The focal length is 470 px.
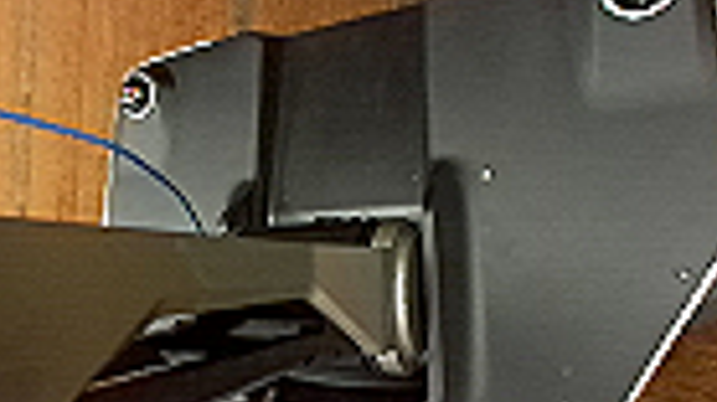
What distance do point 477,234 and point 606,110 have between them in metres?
0.141

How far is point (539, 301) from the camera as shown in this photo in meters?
0.363

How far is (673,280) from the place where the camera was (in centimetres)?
33.7

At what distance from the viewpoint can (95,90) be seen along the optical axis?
1005mm

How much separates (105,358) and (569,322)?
0.324 m

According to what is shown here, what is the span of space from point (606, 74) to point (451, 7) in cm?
14.8

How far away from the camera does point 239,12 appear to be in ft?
2.844

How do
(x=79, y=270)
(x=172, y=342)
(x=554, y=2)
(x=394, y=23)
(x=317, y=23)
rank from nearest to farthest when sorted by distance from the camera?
(x=79, y=270)
(x=172, y=342)
(x=554, y=2)
(x=394, y=23)
(x=317, y=23)

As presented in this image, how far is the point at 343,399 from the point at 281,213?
0.197 meters

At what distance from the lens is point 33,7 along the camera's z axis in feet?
3.615

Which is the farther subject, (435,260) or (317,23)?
(317,23)

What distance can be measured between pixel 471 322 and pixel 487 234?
0.072m

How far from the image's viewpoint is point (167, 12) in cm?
93.6

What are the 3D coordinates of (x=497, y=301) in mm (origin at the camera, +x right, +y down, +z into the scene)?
(111, 81, 371)

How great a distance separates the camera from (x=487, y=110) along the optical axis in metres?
0.407

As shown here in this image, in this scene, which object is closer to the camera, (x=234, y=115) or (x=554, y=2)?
(x=554, y=2)

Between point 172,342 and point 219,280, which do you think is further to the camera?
point 172,342

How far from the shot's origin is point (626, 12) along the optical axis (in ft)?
1.235

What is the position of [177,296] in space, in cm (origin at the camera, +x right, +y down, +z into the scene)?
(-6.5, 3.5, 16.6)

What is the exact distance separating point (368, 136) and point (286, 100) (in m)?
0.121

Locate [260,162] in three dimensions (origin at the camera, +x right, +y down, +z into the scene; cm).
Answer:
(-10.5, -4.1, 50.0)

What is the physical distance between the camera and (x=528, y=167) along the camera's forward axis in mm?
387

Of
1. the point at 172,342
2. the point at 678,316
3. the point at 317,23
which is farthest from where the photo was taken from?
the point at 317,23
